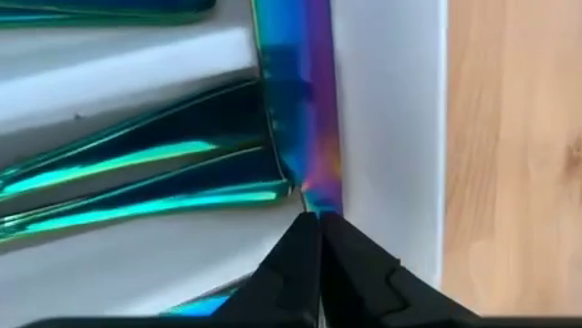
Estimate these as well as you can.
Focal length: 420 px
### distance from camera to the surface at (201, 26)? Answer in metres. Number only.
0.101

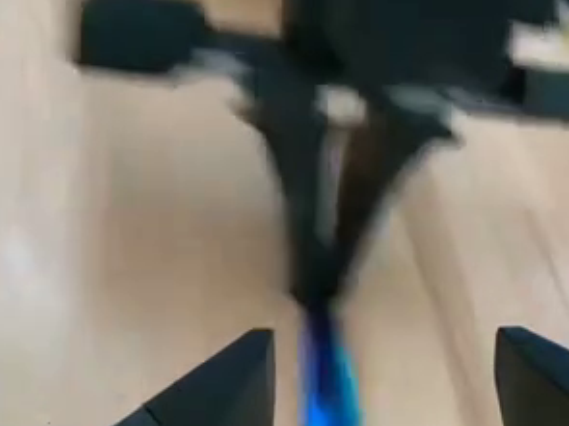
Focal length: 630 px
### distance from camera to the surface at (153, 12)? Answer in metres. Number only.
0.202

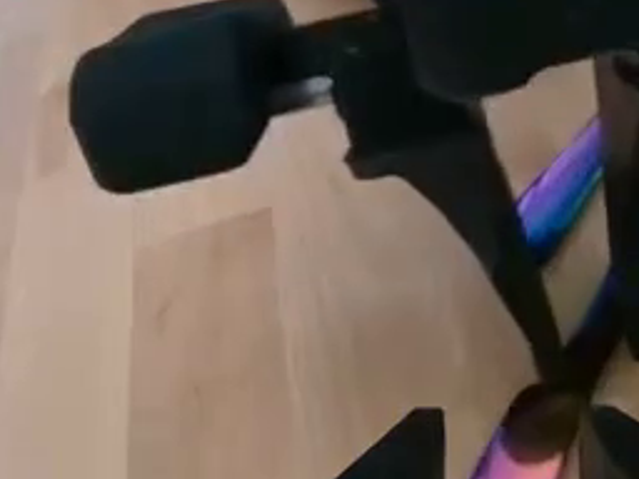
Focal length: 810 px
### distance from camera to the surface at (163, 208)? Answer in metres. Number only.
0.290

